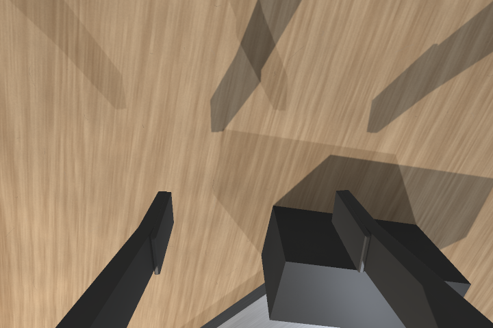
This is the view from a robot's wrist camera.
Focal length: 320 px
Which is closer to your fingertips, point (x=490, y=117) or the block?
Should be the block.

fingertips to point (x=229, y=218), forward component along the approach axis only?
Point (x=229, y=218): 4.6 centimetres.

In the end effector's frame, what displacement reaches point (x=246, y=141)?
Roughly 0.1 centimetres to the left, 1.7 centimetres up and 4.5 centimetres forward.

Which way should the end effector shift to line up with point (x=229, y=218), left or right?
Left, judging by the image.

